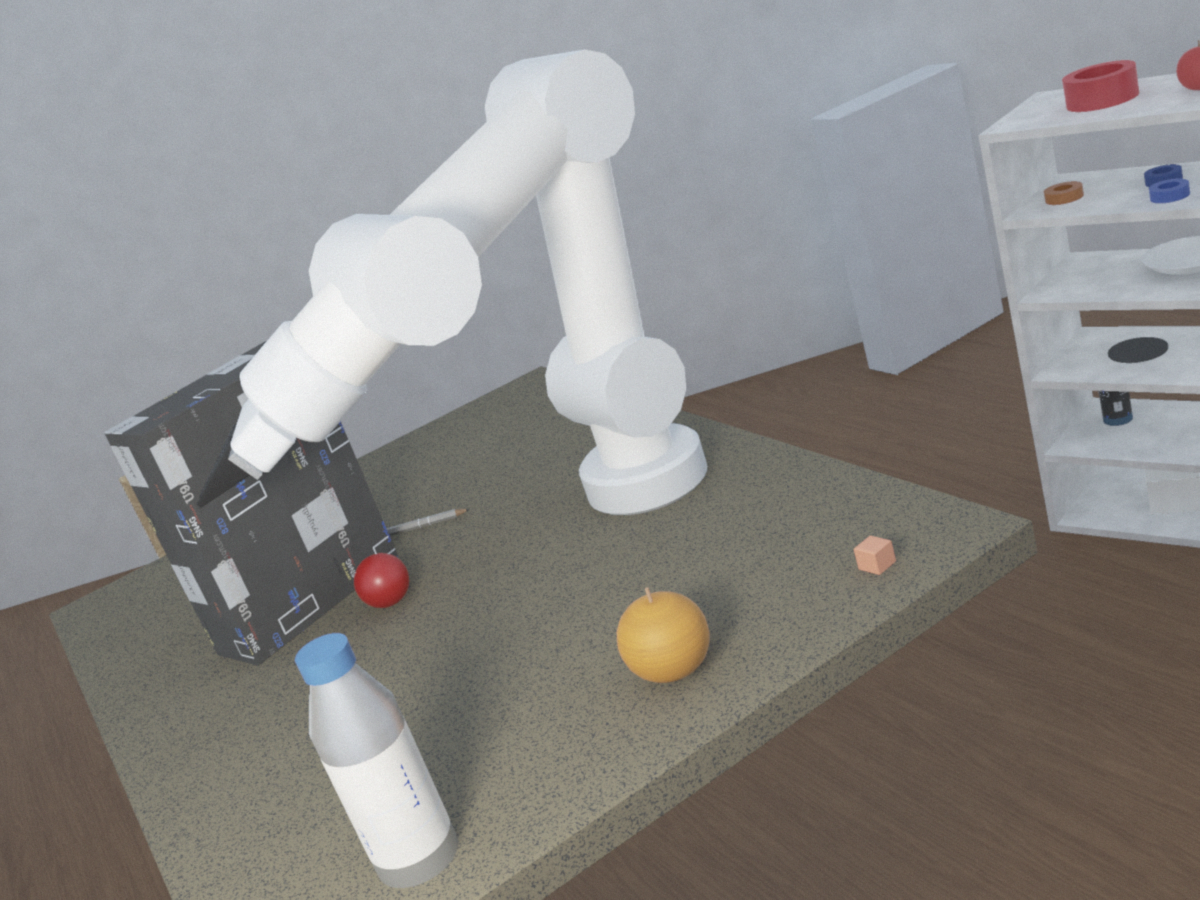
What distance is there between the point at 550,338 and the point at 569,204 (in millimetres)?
2449

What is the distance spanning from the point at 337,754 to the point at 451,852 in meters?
0.101

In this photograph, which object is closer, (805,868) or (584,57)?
(584,57)

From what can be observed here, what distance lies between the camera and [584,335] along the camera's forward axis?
1020 mm

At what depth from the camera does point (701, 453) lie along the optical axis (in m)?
1.077

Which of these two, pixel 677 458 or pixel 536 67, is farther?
pixel 677 458

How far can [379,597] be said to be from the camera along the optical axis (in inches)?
40.16

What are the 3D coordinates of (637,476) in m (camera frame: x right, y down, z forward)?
(0.031, 0.022, 1.043)

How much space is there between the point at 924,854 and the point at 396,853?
48.47 inches

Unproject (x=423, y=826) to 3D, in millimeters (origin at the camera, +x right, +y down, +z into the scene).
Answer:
(-101, 215, 713)

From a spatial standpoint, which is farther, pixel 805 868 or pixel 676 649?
pixel 805 868

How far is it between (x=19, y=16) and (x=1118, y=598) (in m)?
2.778

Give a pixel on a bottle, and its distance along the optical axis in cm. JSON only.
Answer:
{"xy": [375, 766], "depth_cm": 68.9}

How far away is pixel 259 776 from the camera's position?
873 mm

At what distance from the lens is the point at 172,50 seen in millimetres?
3075

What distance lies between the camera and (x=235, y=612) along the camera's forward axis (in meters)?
1.001

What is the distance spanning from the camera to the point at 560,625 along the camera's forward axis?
3.060 feet

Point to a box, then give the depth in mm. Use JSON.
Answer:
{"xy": [256, 529], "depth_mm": 1013}

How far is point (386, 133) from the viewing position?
3.185 metres
